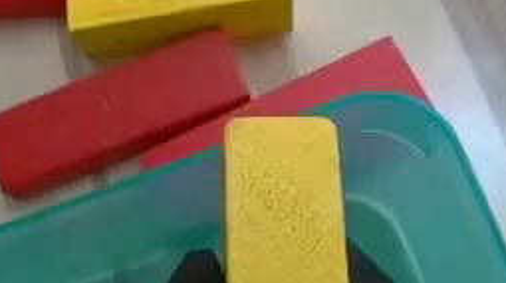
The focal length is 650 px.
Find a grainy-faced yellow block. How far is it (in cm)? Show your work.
Position in the image: (284, 212)
Endpoints: (226, 215), (345, 213)
Size in the image = √((345 − 226)² + (215 − 213)²) = 119 px
Actual size ≈ 1.6 cm
Distance = focal length × actual size / size in the image = 650 × 1.6 / 119 = 8.7 cm
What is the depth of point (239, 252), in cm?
8.4
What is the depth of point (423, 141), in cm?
19.2
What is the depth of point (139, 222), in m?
0.184
